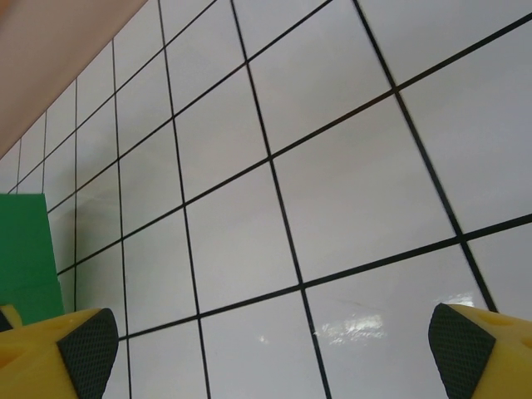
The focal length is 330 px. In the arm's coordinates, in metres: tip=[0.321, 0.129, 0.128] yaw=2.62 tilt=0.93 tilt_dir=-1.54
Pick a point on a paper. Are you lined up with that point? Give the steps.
Paper: pixel (25, 249)
Spot straight below the gripper: (393, 310)
Gap right in the picture ≈ -0.312 m
Gap up in the picture ≈ 0.058 m
Picture right, in the arm's axes = (cos(yaw), sin(yaw)) = (cos(2.62), sin(2.62)) = (-0.867, 0.498)
Picture up, in the arm's axes = (-sin(yaw), cos(yaw)) = (-0.498, -0.867)
Move = gap right · picture right + gap up · picture up = -0.312 · (-0.867, 0.498) + 0.058 · (-0.498, -0.867) = (0.242, -0.206) m
Target = tip + move = (0.321, 0.129) + (0.242, -0.206) = (0.563, -0.077) m
Length of the move = √(0.242² + (-0.206)²) = 0.318 m
Lined up (within 0.02 m)? 0.318 ≥ 0.02, so no
